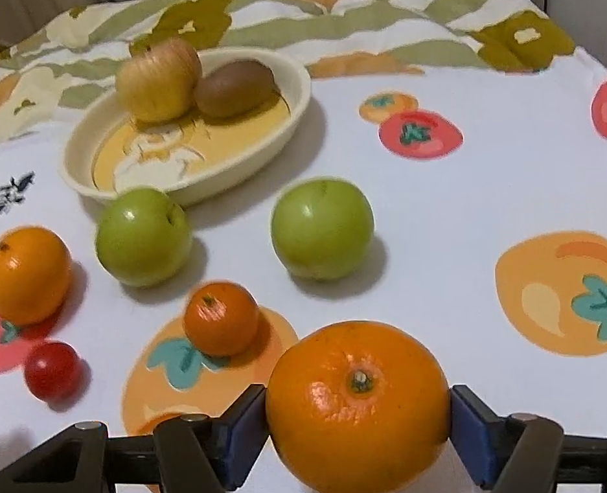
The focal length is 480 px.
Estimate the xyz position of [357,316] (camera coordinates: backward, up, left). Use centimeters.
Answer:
(-23.9, -3.5, -2.7)

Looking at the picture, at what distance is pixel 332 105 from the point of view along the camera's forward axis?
1.233ft

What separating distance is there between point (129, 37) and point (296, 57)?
1.650ft

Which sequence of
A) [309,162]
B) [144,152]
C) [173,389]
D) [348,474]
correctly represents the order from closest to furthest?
[348,474], [173,389], [309,162], [144,152]

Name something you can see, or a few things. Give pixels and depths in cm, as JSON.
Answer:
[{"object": "tablecloth", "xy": [476, 193], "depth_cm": 28.6}]

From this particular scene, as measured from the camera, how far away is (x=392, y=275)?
25.3cm

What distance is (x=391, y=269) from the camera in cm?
25.5

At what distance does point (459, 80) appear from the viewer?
1.252 feet

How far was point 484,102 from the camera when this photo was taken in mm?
356

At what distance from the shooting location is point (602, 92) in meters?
0.32

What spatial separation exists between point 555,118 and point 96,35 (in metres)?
1.19

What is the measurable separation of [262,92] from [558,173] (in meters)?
0.22

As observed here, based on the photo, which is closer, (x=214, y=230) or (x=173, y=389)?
(x=173, y=389)

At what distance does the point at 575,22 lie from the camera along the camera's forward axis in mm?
1051

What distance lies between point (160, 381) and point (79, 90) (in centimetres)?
84.4

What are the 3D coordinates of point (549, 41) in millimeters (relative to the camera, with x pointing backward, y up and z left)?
(-705, 366, -414)

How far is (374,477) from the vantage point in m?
0.11

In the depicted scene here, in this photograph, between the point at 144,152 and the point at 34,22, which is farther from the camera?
the point at 34,22
